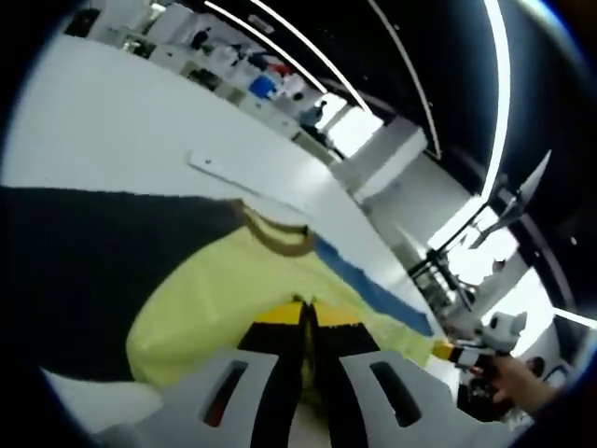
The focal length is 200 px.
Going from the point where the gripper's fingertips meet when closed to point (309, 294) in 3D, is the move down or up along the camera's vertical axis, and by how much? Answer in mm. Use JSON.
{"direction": "down", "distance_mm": 36}

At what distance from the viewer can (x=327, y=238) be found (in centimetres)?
38.6

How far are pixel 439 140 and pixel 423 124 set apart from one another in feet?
1.728

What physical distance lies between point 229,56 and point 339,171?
6.577 ft

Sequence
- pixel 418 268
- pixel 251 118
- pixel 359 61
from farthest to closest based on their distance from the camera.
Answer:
pixel 359 61 > pixel 418 268 > pixel 251 118

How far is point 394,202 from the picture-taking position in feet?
14.779

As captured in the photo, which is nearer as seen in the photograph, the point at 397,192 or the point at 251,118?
the point at 251,118

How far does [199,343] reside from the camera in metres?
0.094

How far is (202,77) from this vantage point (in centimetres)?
302.4

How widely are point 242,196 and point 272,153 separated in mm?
308

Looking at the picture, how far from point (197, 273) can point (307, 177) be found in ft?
1.713

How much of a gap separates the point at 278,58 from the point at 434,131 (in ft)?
15.759

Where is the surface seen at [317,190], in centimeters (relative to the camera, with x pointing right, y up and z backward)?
(3.5, 8.4, -59.2)

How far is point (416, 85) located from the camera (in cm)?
229.6

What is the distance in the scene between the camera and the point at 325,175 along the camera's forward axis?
2.898 feet

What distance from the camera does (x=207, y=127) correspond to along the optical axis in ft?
1.178

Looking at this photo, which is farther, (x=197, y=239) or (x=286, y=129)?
(x=286, y=129)

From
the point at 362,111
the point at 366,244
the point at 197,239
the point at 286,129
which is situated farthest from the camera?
the point at 362,111

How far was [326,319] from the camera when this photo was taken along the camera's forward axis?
0.088 m

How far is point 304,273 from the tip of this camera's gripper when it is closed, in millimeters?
119

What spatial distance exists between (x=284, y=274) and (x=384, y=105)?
540.2 centimetres

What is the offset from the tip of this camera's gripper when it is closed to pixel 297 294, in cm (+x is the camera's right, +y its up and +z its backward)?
(-0.7, -3.1, -7.9)

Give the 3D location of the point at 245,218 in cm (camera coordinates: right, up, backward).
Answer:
(-7.2, 0.0, -22.9)

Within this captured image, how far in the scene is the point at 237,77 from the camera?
1.659 meters

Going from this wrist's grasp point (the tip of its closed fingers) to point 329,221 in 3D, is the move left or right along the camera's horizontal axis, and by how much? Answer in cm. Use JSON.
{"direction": "right", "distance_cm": 5.8}

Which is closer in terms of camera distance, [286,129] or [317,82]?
[286,129]

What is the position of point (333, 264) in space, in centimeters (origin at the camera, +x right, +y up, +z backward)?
(4.4, -7.4, -31.2)
